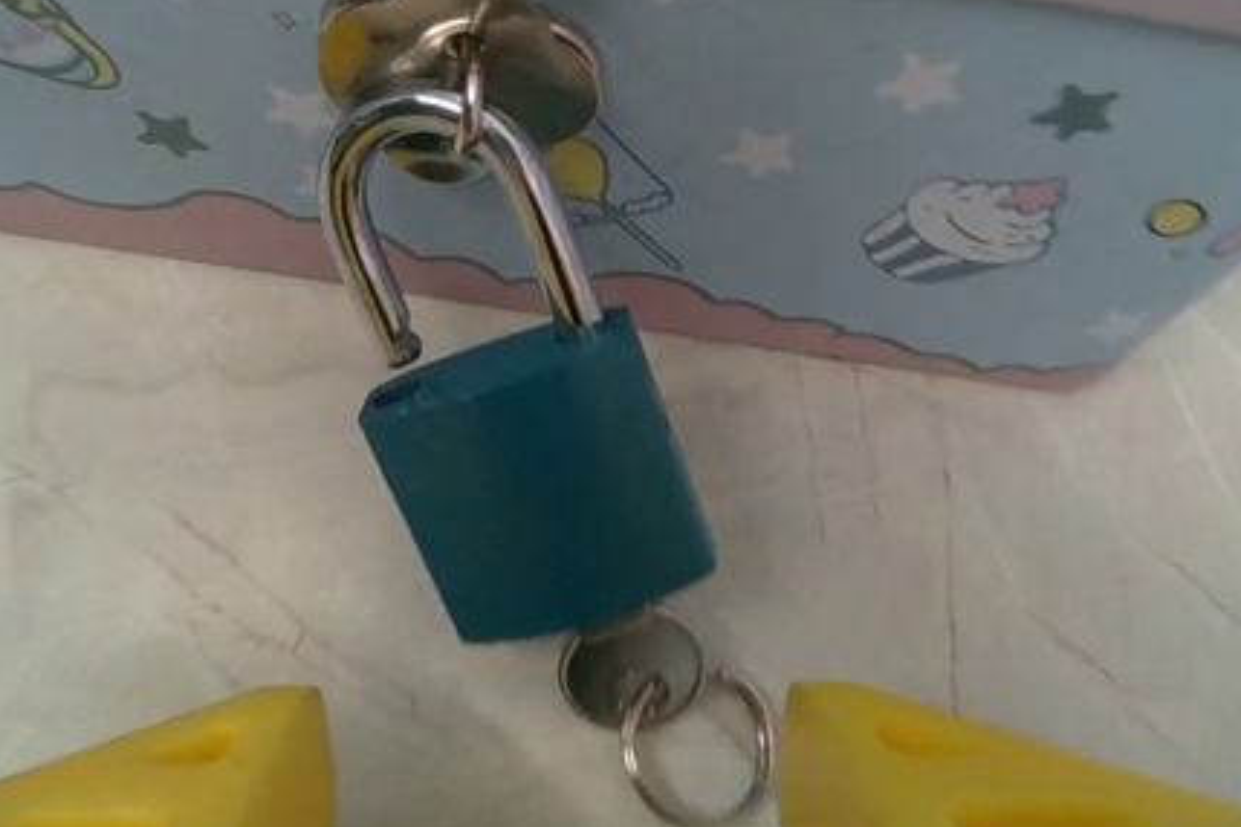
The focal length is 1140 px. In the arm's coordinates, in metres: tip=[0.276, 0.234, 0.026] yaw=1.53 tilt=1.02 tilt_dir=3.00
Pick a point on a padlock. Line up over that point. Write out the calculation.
Padlock: at (539, 472)
Where the gripper would land: (526, 778)
Offset right in the picture ≈ -0.003 m
Offset up in the picture ≈ 0.019 m
Picture right, in the arm's axes = (cos(yaw), sin(yaw)) = (cos(1.53), sin(1.53)) = (0.041, 0.999)
Picture up, in the arm's axes = (-sin(yaw), cos(yaw)) = (-0.999, 0.041)
Move = offset right × picture right + offset up × picture up = -0.003 × (0.041, 0.999) + 0.019 × (-0.999, 0.041) = (-0.019, -0.002) m
Target = tip + move = (0.276, 0.234) + (-0.019, -0.002) = (0.257, 0.232) m
Distance to move = √((-0.019)² + (-0.002)²) = 0.019 m
Already lined up (within 0.02 m)? 0.019 < 0.02, so yes
